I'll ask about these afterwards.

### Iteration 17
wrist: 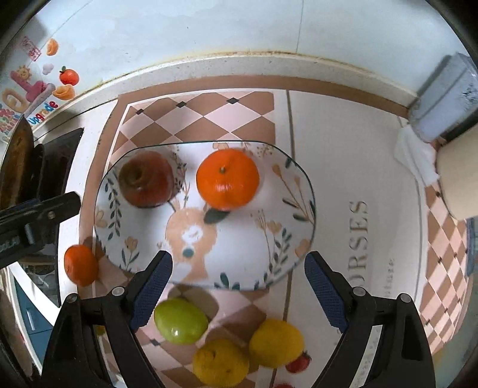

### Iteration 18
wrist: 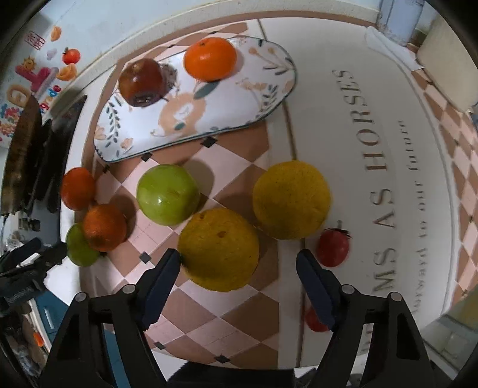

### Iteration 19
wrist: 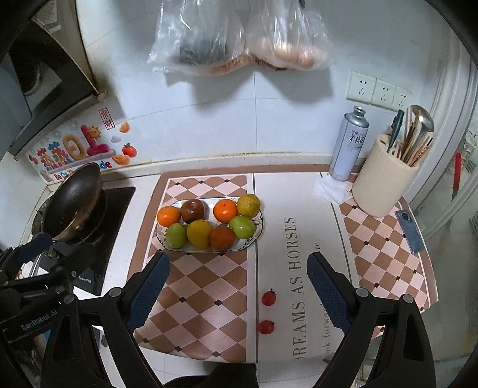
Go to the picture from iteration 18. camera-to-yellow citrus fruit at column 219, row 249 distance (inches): 4.3
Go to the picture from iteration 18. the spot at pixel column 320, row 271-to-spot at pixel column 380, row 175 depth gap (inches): 2.3
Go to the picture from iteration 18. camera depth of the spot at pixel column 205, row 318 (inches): 6.3
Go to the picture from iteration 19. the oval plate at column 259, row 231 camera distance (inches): 16.8
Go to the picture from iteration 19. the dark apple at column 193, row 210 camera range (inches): 17.3
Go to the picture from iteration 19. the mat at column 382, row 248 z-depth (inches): 14.9
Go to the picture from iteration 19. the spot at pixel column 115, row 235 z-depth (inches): 18.7
